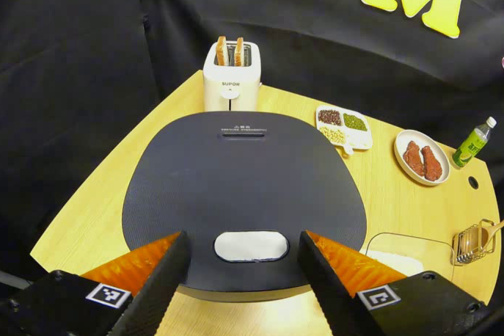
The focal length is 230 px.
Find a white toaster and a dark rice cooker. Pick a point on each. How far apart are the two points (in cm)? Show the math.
White toaster: pixel (231, 73), depth ≈ 42.3 cm
Dark rice cooker: pixel (240, 176), depth ≈ 17.9 cm
Gap in the image plane ≈ 18.1 cm
Depth gap = 42.3 - 17.9 = 24.4 cm
Distance = √(gap in the image plane² + depth gap²) = √(18.1² + 24.4²) = 30.4 cm
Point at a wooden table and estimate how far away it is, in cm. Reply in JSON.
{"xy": [93, 227], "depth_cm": 30.6}
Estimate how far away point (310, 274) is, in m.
0.11
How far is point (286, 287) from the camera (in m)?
0.12
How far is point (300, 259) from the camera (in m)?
0.13
